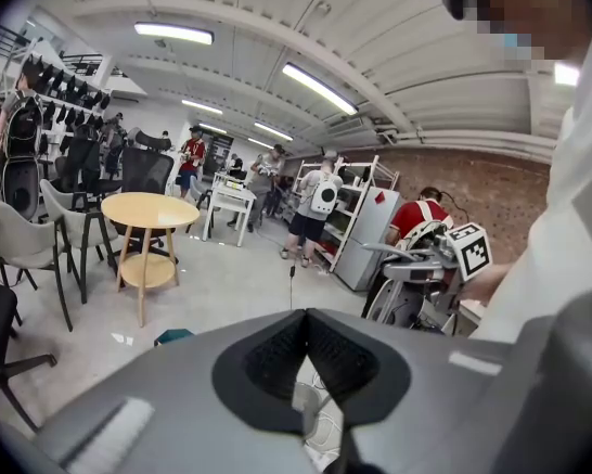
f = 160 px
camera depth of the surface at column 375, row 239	2.0 metres
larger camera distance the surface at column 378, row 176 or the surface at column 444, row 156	The surface at column 378, row 176
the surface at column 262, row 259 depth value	2.3 metres
